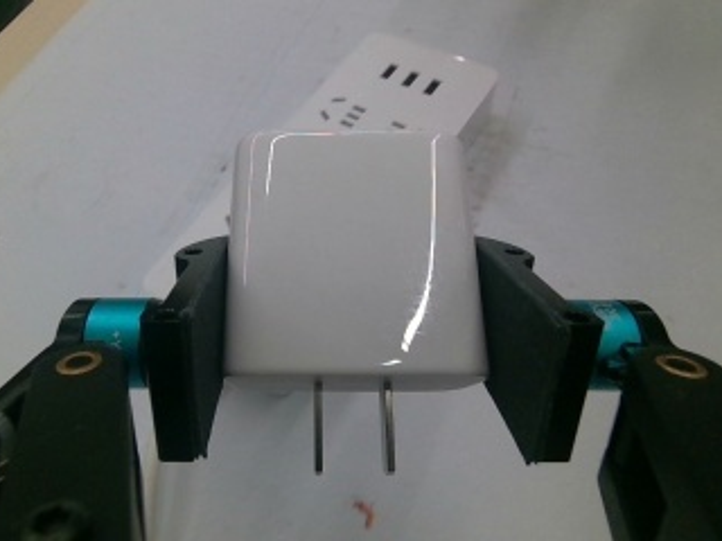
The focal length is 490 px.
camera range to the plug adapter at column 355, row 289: 9 cm
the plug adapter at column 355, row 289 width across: 5 cm
